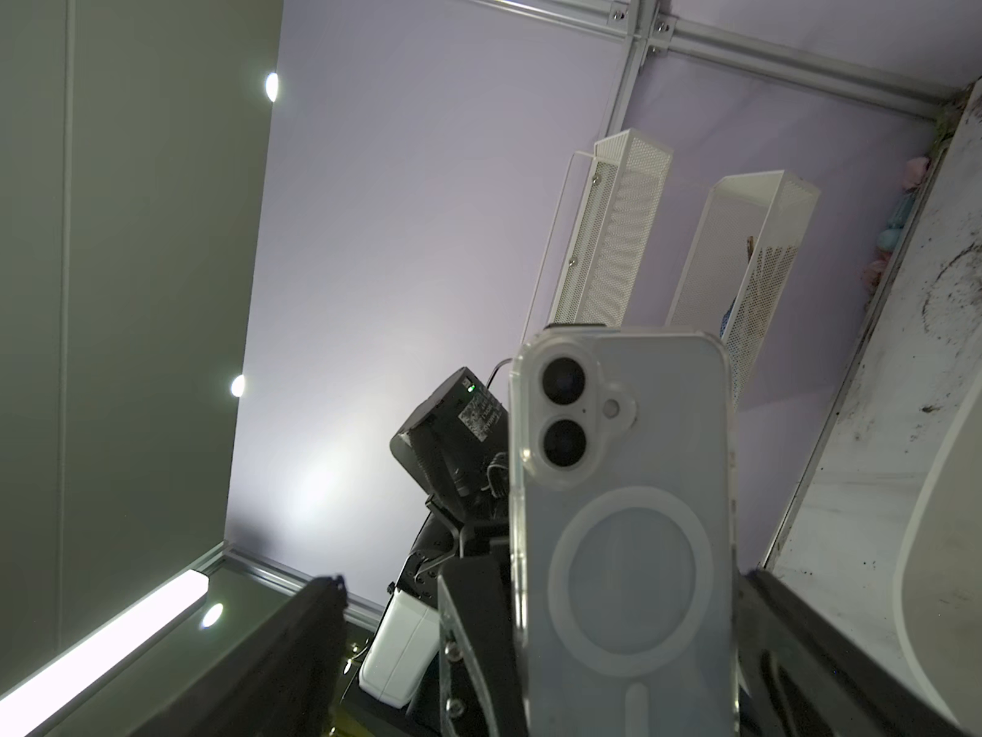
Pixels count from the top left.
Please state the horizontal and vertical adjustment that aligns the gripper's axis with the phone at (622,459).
right 19 millimetres / up 28 millimetres
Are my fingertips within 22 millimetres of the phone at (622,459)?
no
